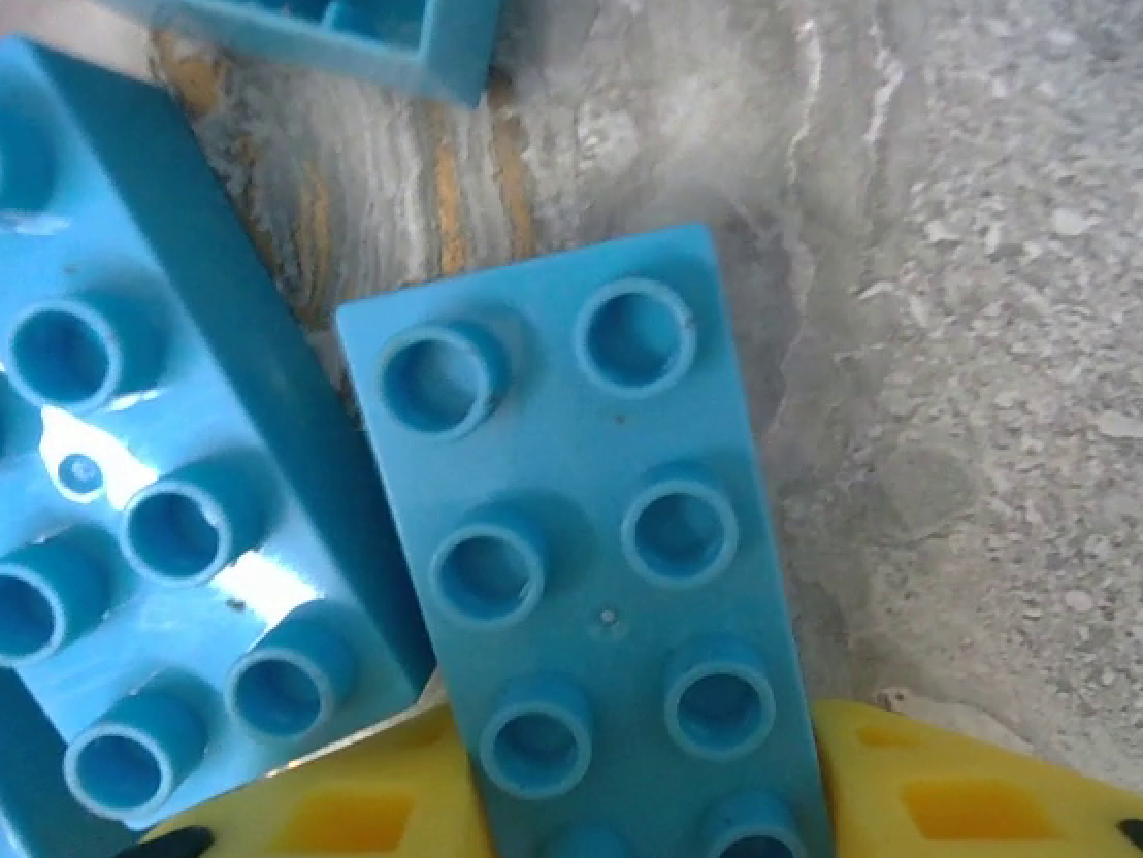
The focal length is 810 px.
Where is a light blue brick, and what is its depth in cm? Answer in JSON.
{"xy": [397, 13], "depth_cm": 7.6}
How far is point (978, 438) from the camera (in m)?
0.088
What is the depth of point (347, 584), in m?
0.073
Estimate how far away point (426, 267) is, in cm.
8.4
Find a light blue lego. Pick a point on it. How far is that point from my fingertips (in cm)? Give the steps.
Where the fingertips would meet: at (664, 736), depth ≈ 9.3 cm
Light blue lego: at (553, 401), depth ≈ 6.6 cm
Forward = object depth − fingertip depth = 6.6 − 9.3 = -2.7 cm
Right of the fingertips ≈ -0.9 cm
Down from the fingertips ≈ -3.8 cm
Total distance = √(forward² + right² + down²) = √((-2.7)² + (-0.9)² + (-3.8)²) = 4.7 cm
